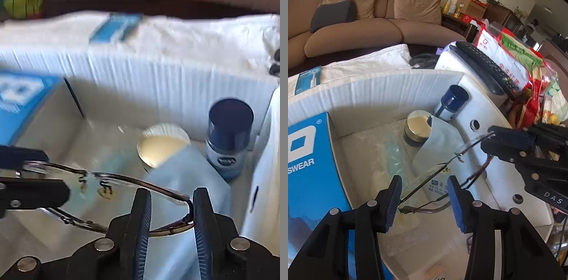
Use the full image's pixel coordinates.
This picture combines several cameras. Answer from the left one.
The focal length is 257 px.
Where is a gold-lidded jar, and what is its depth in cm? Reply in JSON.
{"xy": [161, 149], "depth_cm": 22.8}
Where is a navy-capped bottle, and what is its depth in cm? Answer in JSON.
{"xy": [229, 132], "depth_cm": 17.8}
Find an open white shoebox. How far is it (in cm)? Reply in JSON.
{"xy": [171, 71], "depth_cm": 21.6}
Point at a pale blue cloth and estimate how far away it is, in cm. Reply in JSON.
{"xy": [192, 178], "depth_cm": 21.4}
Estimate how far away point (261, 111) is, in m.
0.21
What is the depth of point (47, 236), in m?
0.21
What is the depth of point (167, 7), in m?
0.89
